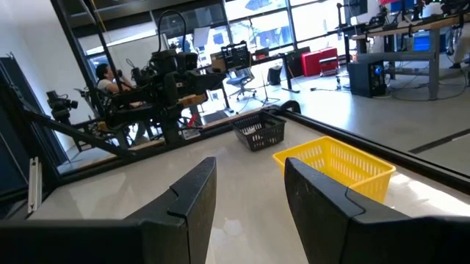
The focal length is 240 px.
State the distance between the gripper fingertips and the yellow basket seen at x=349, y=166.
a: 219 mm
b: 496 mm
c: 329 mm
d: 745 mm
Answer: c
